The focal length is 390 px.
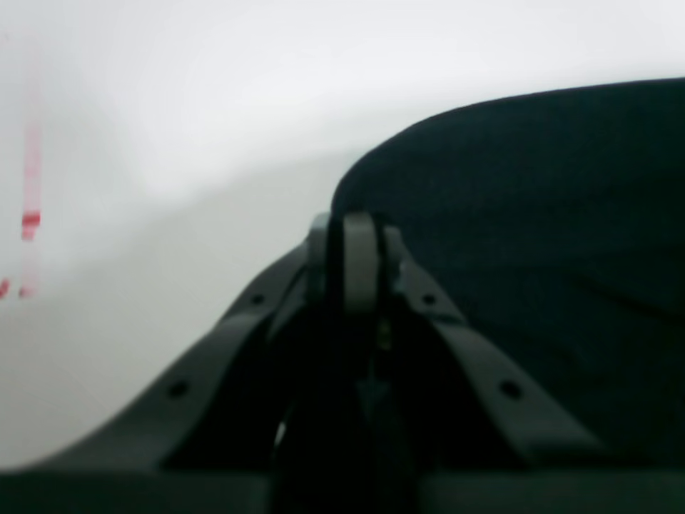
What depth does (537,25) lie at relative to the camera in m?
0.197

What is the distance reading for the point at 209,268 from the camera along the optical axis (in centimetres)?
18.9

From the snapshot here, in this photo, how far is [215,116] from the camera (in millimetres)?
206

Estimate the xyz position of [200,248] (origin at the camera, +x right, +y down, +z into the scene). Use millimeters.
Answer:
(-69, -4, 192)

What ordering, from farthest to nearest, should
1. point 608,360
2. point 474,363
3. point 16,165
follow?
point 16,165
point 608,360
point 474,363

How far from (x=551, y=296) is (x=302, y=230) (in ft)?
0.374

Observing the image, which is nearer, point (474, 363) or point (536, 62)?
point (474, 363)

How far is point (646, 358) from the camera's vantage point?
0.509ft

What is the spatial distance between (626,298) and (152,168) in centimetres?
23.2

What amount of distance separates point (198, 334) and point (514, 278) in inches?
5.70

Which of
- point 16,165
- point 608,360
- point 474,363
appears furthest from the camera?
point 16,165

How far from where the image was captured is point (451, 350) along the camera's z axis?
0.236 feet

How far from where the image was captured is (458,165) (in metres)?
0.169

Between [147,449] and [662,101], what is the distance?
0.720ft

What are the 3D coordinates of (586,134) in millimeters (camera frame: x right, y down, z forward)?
(107, -53, 167)

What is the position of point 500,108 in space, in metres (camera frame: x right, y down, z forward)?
(0.070, -0.066, 0.170)

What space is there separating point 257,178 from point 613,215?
0.163m

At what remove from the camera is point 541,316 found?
0.524 feet

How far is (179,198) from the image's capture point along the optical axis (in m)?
0.199

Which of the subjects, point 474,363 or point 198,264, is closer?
point 474,363

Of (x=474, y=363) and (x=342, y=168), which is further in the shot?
(x=342, y=168)

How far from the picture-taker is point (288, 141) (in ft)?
0.651

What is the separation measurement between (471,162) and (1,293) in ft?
0.790
